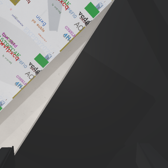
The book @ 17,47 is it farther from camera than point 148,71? No.
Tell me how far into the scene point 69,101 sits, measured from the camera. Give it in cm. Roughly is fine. Approximately 108 cm.
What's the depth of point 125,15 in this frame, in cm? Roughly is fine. Approximately 99 cm.
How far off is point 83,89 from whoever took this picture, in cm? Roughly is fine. Approximately 107 cm.
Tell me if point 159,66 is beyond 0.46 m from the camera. Yes.
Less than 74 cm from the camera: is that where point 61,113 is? No.
